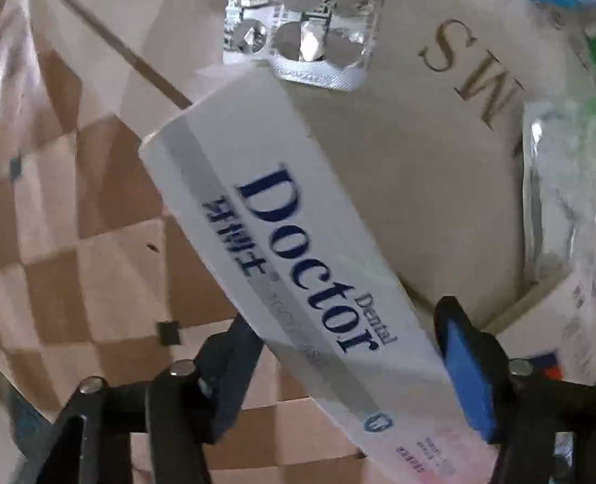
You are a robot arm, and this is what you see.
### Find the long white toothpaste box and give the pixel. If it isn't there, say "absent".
(293, 264)

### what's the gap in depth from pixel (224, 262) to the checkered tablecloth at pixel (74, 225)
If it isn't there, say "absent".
0.092 metres

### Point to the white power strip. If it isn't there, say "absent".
absent

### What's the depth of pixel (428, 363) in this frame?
0.090 metres

